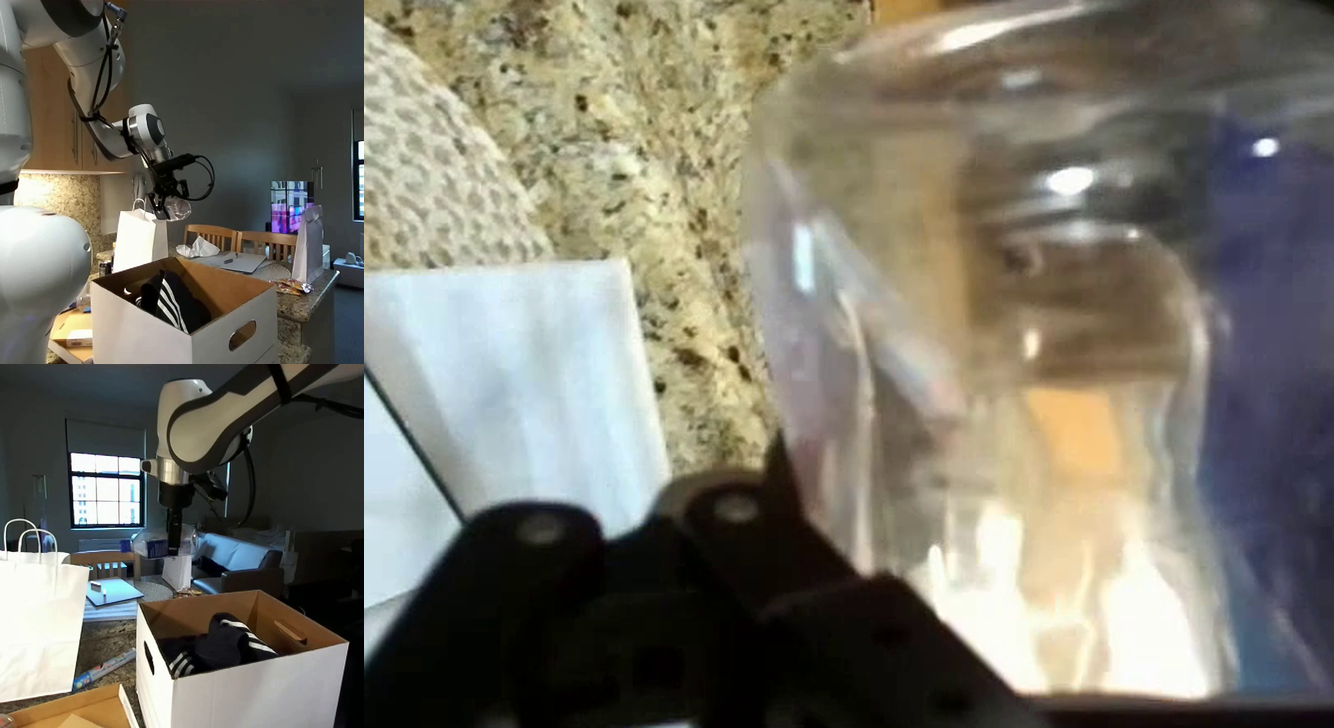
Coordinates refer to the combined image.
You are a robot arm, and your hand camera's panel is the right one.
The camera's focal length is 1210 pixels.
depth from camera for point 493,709 Approximately 0.094 m.
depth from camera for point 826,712 Approximately 0.090 m.
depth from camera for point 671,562 Approximately 0.118 m.
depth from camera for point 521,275 Approximately 0.547 m.
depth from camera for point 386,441 Approximately 0.600 m.
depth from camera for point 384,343 Approximately 0.585 m.
